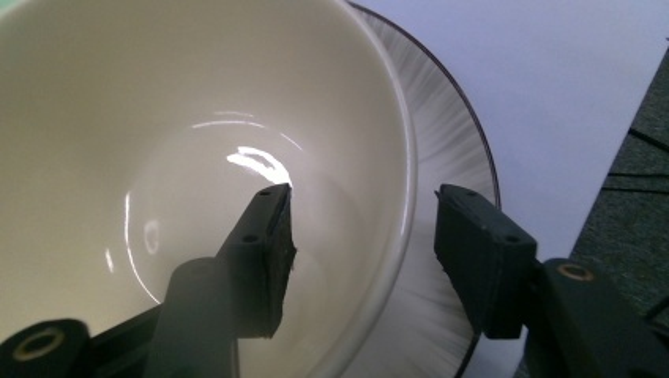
Euclidean pixel (223,199)–the bowl at (158,118) (cm): 5.0
real distance pixel (423,111) to the plate at (450,142) (cm): 1.7
camera depth of the plate at (450,142) (cm): 13.0
pixel (478,115) z-depth (cm): 15.4
